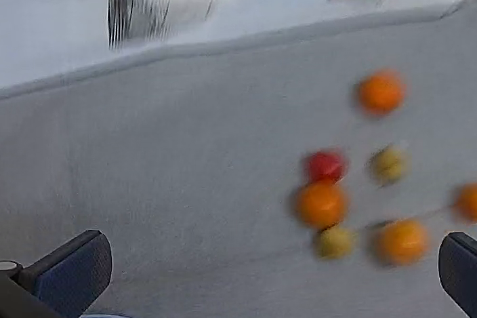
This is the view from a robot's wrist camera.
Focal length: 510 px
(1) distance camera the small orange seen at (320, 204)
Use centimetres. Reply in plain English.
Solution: Along the camera's viewing axis, the small orange seen at (320, 204) is 39.1 cm out.
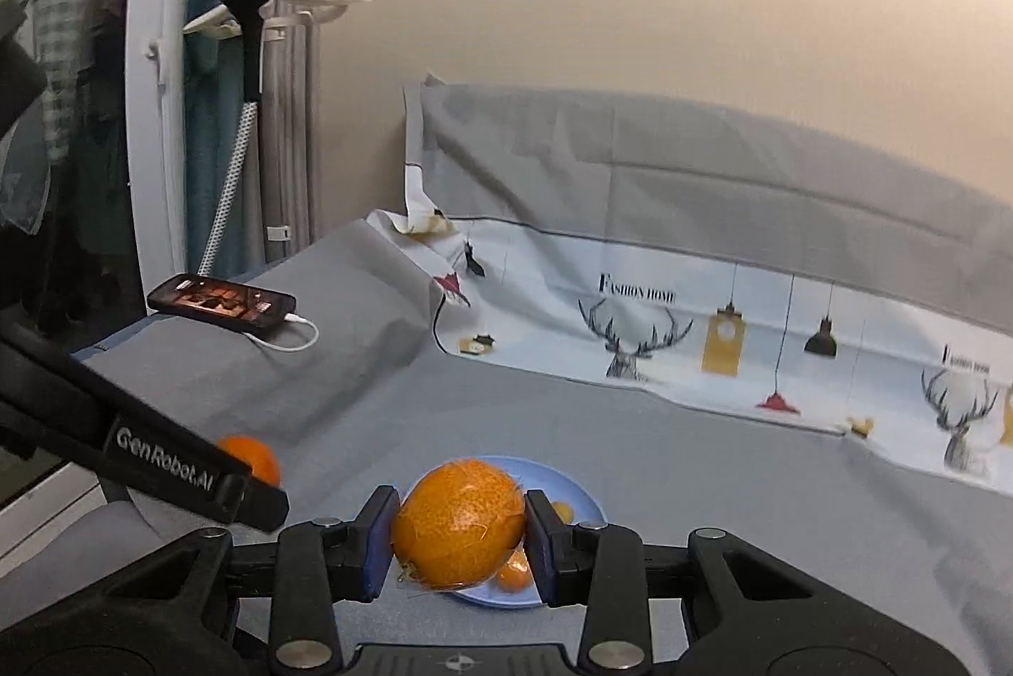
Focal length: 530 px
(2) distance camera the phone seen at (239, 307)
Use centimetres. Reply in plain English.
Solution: Along the camera's viewing axis, the phone seen at (239, 307) is 50.9 cm out.
